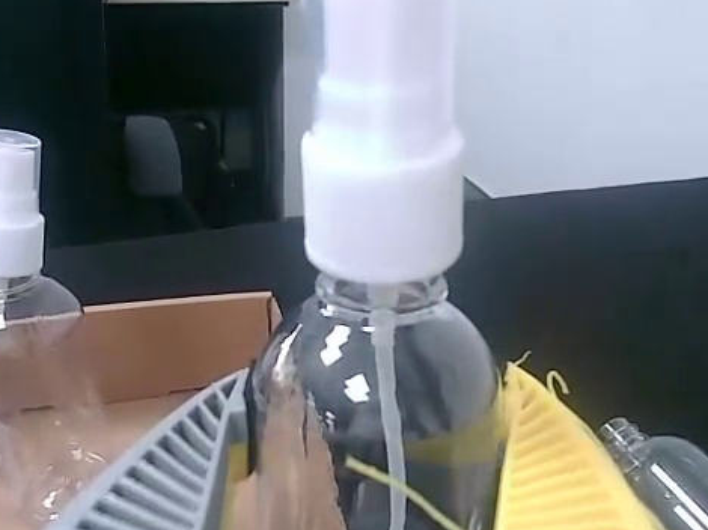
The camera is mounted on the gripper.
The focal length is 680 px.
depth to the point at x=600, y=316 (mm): 466
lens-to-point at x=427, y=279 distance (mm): 98
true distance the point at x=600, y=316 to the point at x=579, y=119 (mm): 536
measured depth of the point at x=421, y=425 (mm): 100
